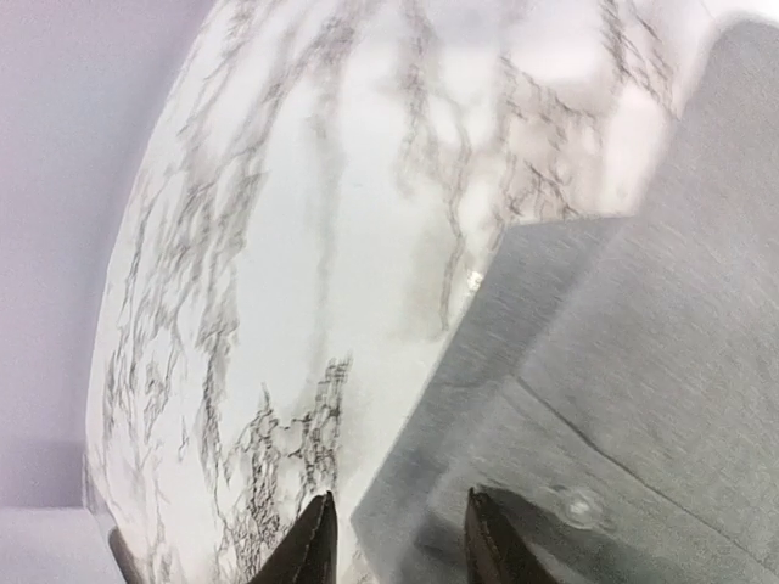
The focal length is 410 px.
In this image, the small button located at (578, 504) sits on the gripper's right.
